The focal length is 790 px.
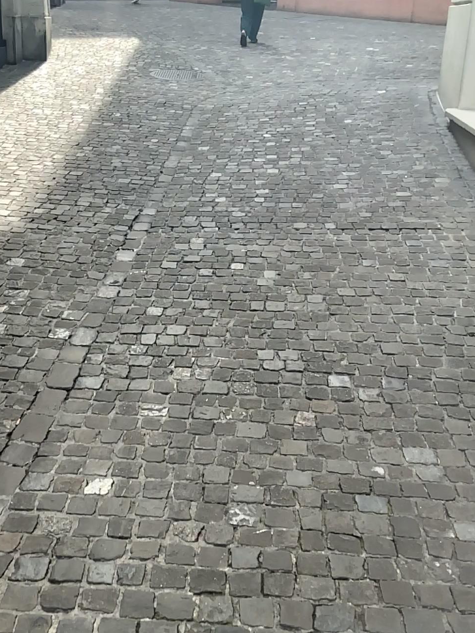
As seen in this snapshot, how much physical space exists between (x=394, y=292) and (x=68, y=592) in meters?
2.47

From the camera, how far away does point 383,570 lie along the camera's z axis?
7.40 feet

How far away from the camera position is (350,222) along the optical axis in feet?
16.4

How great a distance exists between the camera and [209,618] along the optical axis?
2.05m

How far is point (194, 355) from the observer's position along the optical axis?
3470 mm

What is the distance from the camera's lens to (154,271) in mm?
4297

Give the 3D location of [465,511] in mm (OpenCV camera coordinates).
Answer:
(712, 611, 2529)

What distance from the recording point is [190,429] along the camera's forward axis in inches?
115

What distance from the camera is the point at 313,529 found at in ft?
7.91

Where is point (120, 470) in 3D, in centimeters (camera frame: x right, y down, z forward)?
(-40, 52, 267)

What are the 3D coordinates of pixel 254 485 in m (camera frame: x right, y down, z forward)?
(0.05, 0.56, 2.61)

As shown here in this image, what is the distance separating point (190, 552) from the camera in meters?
2.29

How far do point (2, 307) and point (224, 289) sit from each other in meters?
1.13

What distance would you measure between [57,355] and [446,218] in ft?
9.05

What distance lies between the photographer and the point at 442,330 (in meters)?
3.70
